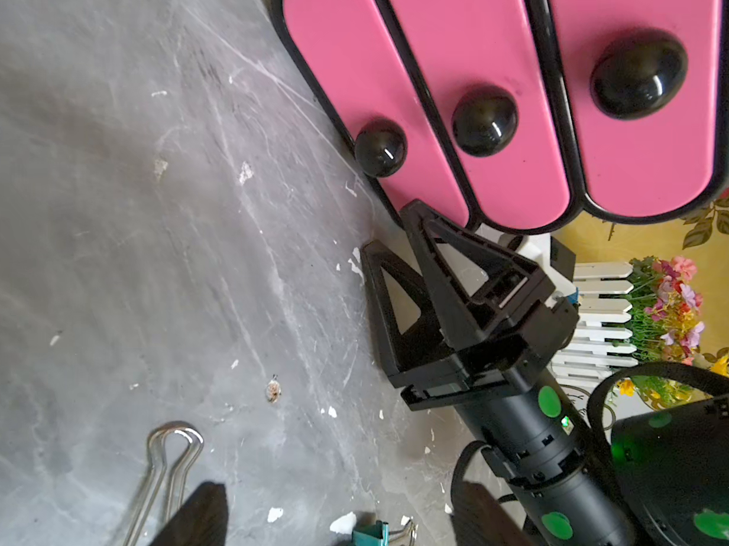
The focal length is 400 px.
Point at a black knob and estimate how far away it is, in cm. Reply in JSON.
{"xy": [641, 71], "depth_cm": 14.9}
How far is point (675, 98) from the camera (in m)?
0.161
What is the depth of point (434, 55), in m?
0.185
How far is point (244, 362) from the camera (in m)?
0.193
